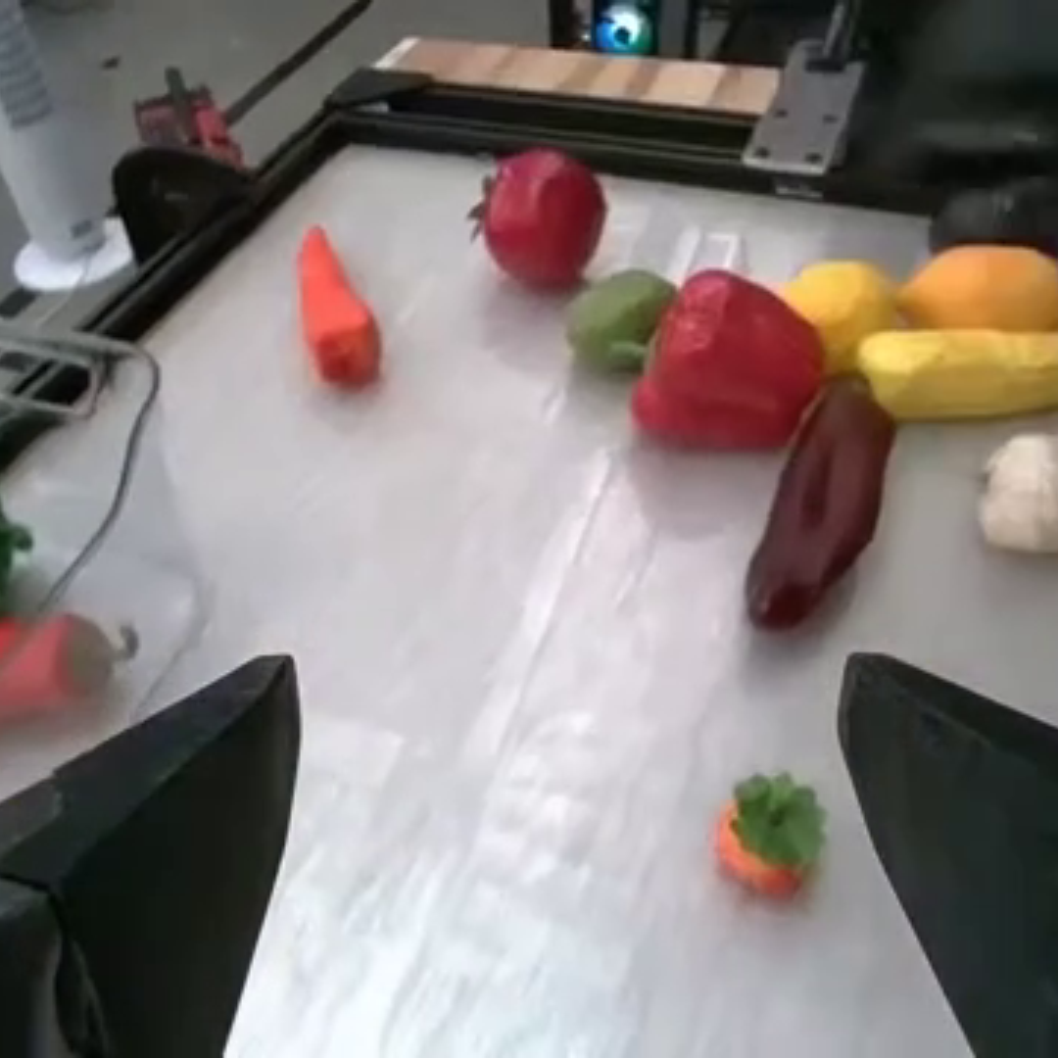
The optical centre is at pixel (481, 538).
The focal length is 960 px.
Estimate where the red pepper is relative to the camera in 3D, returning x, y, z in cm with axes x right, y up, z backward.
[10.0, 7.3, -38.9]

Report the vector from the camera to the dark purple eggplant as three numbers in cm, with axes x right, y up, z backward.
[12.9, 1.2, -36.2]

